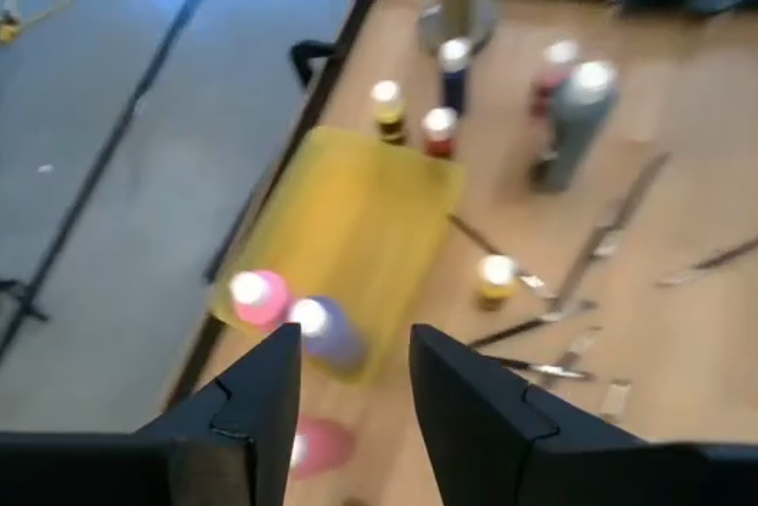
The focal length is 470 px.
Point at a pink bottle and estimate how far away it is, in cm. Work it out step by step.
Position in the image: (324, 442)
Edge pixels: (318, 473), (327, 421)
Size in the image = √((327 − 318)² + (473 − 421)²) = 53 px
True size ≈ 4.3 cm
Distance from the camera = focal length × true size / size in the image = 470 × 4.3 / 53 = 38.1 cm
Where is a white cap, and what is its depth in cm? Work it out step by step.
Position in the image: (311, 307)
Edge pixels: (295, 303), (322, 330)
Size in the image = √((322 − 295)² + (330 − 303)²) = 38 px
True size ≈ 3.1 cm
Distance from the camera = focal length × true size / size in the image = 470 × 3.1 / 38 = 38.3 cm
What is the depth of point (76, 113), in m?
2.010
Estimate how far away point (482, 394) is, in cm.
7.0
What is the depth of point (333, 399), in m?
0.500
